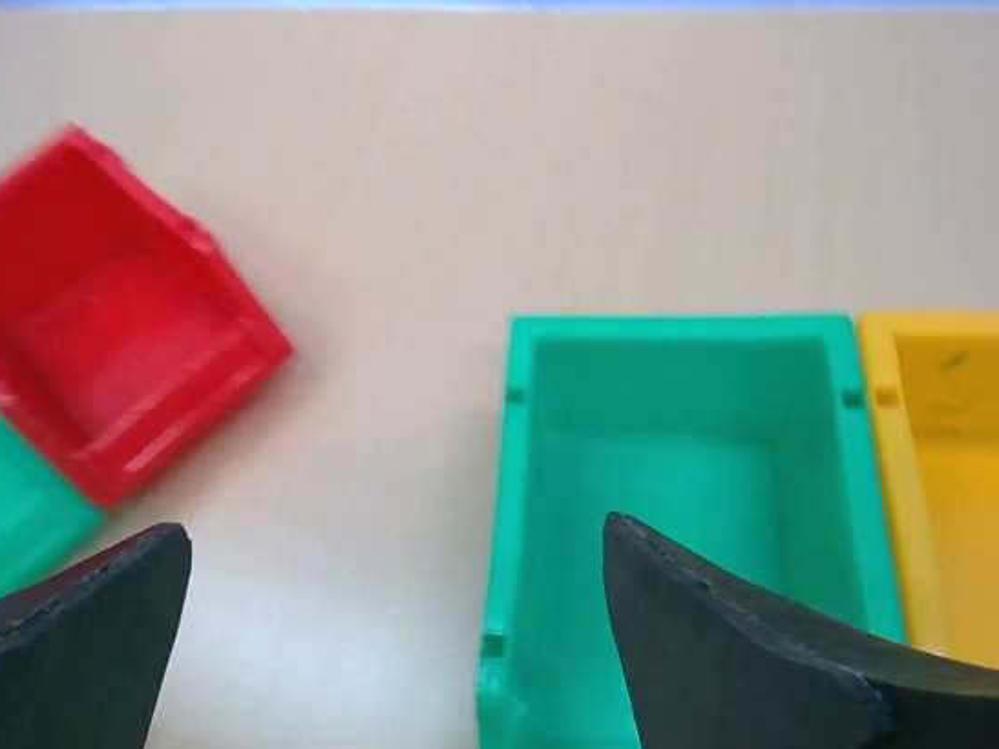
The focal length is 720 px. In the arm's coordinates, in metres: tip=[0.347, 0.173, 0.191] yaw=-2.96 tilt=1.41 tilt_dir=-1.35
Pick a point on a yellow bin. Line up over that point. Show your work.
Yellow bin: at (932, 364)
Going straight down, the gripper lands at: (490, 698)
Offset right in the image ≈ 0.169 m
Offset up in the image ≈ 0.092 m
Image right, in the arm's axes = (cos(yaw), sin(yaw)) = (cos(-2.96), sin(-2.96)) = (-0.984, -0.181)
Image up, in the arm's axes = (-sin(yaw), cos(yaw)) = (0.181, -0.984)
Move = offset right × image right + offset up × image up = 0.169 × (-0.984, -0.181) + 0.092 × (0.181, -0.984) = (-0.150, -0.121) m
New position = tip + move = (0.347, 0.173) + (-0.150, -0.121) = (0.197, 0.052) m
Distance to move = √((-0.150)² + (-0.121)²) = 0.193 m
Lined up before moving (within 0.02 m)? 0.193 ≥ 0.02, so no
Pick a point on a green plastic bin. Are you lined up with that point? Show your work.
Green plastic bin: at (716, 428)
Going straight down, the gripper lands at: (490, 698)
Offset right in the image ≈ 0.104 m
Offset up in the image ≈ 0.102 m
Image right, in the arm's axes = (cos(yaw), sin(yaw)) = (cos(-2.96), sin(-2.96)) = (-0.984, -0.181)
Image up, in the arm's axes = (-sin(yaw), cos(yaw)) = (0.181, -0.984)
Move = offset right × image right + offset up × image up = 0.104 × (-0.984, -0.181) + 0.102 × (0.181, -0.984) = (-0.084, -0.119) m
New position = tip + move = (0.347, 0.173) + (-0.084, -0.119) = (0.263, 0.054) m
Distance to move = √((-0.084)² + (-0.119)²) = 0.146 m
Lined up (within 0.02 m)? 0.146 ≥ 0.02, so no
